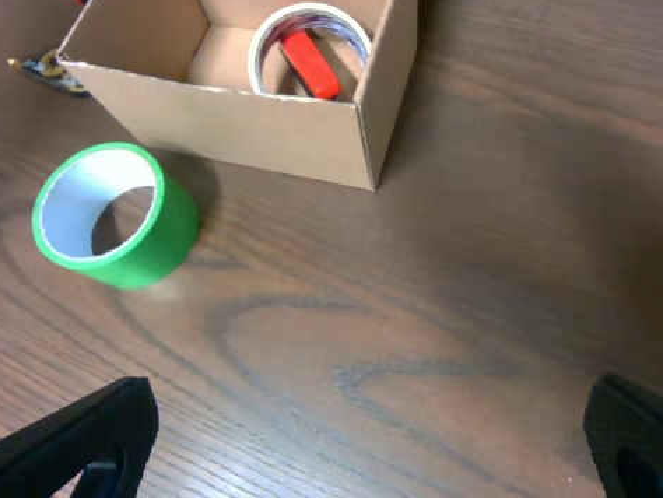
the pale tape roll at (293, 21) camera range: 0.33 m
the green roll at (112, 168) real width: 0.10 m
